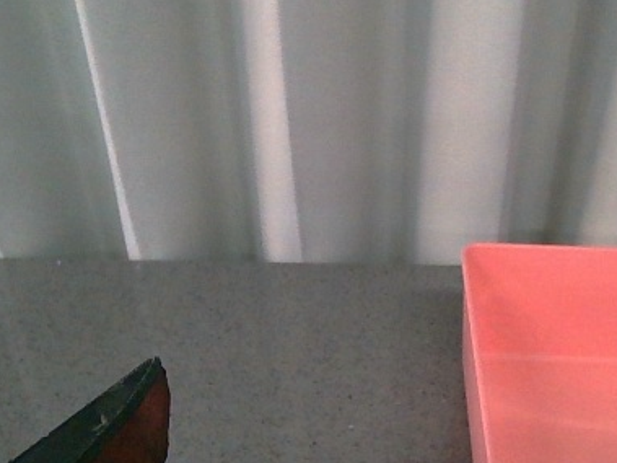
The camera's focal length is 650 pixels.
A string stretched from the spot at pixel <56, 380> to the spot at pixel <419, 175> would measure thirty-seven centimetres.
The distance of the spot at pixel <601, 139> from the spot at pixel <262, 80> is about thirty-two centimetres.
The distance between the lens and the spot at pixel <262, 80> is fifty-eight centimetres.
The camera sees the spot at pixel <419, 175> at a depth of sixty-four centimetres.
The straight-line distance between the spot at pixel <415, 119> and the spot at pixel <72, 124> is thirty-five centimetres.
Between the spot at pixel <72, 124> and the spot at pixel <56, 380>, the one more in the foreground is the spot at pixel <56, 380>.
